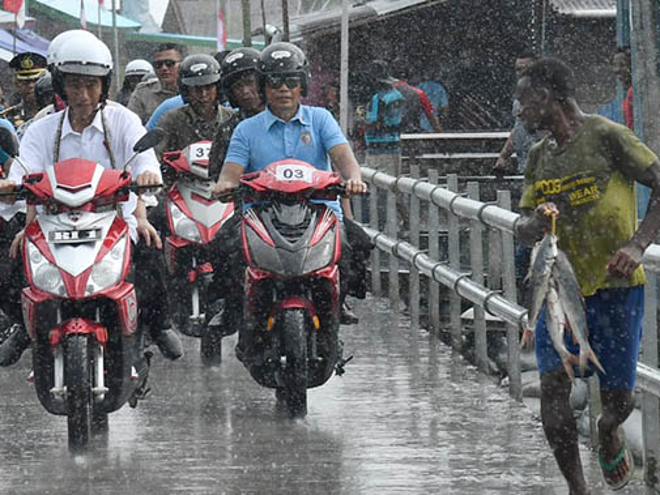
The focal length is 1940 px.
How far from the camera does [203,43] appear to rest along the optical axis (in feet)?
185

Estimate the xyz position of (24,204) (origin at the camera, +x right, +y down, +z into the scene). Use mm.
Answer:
(-1715, -242, 10901)

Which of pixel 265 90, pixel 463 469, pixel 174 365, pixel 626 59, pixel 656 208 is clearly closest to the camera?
pixel 656 208

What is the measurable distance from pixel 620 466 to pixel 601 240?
2.84ft

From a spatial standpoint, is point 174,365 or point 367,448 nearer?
point 367,448

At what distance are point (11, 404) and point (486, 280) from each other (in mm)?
3259

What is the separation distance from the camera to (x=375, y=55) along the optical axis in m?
29.7

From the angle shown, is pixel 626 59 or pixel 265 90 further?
pixel 626 59

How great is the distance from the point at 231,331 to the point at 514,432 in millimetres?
2316

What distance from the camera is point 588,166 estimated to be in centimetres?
695

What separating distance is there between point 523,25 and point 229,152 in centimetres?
1826

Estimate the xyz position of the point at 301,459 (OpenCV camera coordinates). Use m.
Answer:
(-0.13, 0.94, 8.65)

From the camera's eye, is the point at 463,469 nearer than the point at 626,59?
Yes

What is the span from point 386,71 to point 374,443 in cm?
1345

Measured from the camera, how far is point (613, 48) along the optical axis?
1041 inches

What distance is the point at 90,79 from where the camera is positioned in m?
9.10

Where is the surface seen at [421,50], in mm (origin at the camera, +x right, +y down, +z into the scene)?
(1376, -2968, 29212)

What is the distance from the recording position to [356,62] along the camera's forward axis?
30232 mm

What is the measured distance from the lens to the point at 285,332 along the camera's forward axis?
9445 mm

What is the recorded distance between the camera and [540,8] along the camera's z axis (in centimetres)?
2616

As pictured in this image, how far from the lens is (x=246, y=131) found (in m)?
10.1

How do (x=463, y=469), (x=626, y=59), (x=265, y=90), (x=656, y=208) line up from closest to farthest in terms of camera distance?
1. (x=656, y=208)
2. (x=463, y=469)
3. (x=265, y=90)
4. (x=626, y=59)

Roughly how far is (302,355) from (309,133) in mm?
1266
